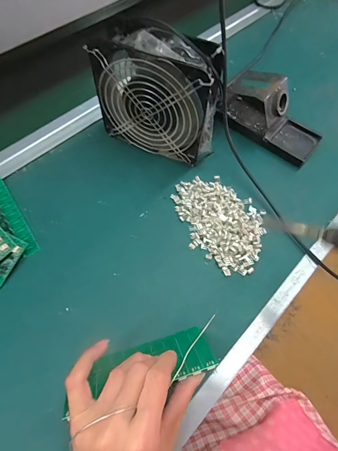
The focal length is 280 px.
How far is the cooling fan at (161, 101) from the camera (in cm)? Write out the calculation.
Opposite edges: (154, 20), (154, 154)
Real size ~ 17.5 cm
Apparent size = 154 - 20 = 134 px
Distance from the camera = focal length * real size / apparent size = 280 * 17.5 / 134 = 36.6 cm
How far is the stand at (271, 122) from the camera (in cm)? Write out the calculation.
Opposite edges: (228, 84), (321, 140)
Real size ~ 16.4 cm
Apparent size = sqrt((321 - 228)**2 + (140 - 84)**2) = 109 px
Distance from the camera = focal length * real size / apparent size = 280 * 16.4 / 109 = 42.1 cm
